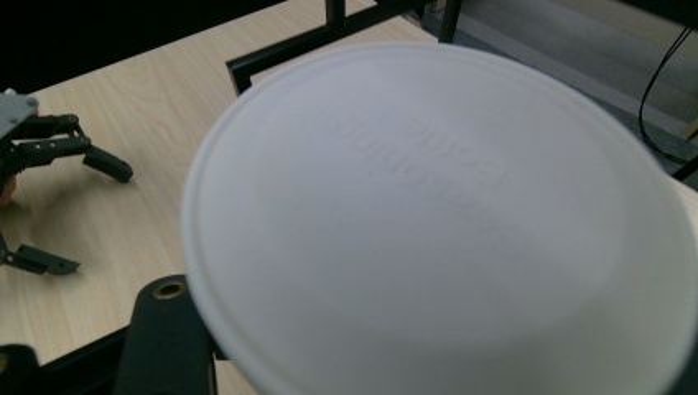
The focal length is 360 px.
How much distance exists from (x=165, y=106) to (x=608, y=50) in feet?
5.021

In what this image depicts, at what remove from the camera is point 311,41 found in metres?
0.237

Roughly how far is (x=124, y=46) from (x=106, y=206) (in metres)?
1.026

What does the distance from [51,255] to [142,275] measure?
0.062 meters

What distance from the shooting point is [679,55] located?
3.786 ft

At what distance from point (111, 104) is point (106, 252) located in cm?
20.2

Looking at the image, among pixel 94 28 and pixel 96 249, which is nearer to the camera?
pixel 96 249

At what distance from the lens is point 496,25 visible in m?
1.560

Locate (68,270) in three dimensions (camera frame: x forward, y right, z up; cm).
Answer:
(27.0, -21.3, -5.6)

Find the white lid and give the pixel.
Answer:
(437, 223)

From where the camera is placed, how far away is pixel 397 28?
49.4 centimetres

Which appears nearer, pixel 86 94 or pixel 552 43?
pixel 86 94

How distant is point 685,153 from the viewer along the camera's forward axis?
118.1 centimetres

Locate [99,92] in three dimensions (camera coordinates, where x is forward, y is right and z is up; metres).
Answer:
(0.418, -0.293, 0.123)

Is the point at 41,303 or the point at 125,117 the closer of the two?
the point at 41,303

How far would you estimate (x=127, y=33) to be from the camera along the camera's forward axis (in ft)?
3.555

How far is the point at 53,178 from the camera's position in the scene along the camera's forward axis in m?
0.341

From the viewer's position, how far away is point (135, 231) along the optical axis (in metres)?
0.305
